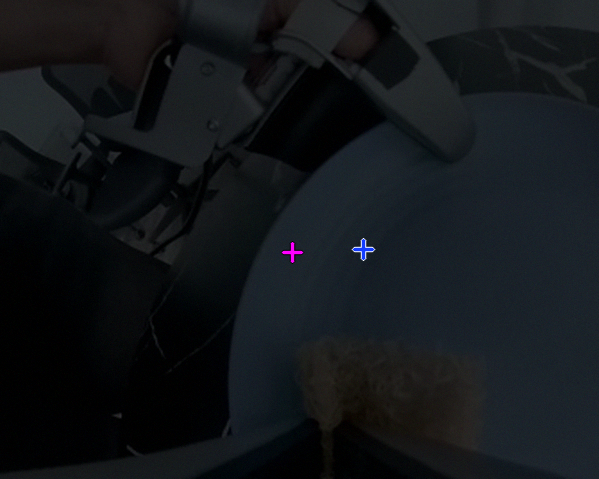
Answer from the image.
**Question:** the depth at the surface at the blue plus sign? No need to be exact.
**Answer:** Its depth is about 14 cm.

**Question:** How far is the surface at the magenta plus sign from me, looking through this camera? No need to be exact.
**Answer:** 13 cm or so.

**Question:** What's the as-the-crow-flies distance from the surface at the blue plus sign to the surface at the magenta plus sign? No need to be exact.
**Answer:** That's roughly 4 cm.

